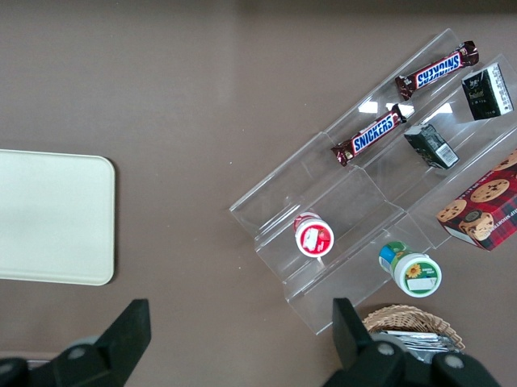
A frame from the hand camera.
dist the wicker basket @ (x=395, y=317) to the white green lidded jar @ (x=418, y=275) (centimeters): 27
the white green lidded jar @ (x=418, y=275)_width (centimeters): 5
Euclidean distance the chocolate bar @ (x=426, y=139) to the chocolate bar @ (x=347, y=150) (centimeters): 11
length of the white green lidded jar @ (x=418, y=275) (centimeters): 8
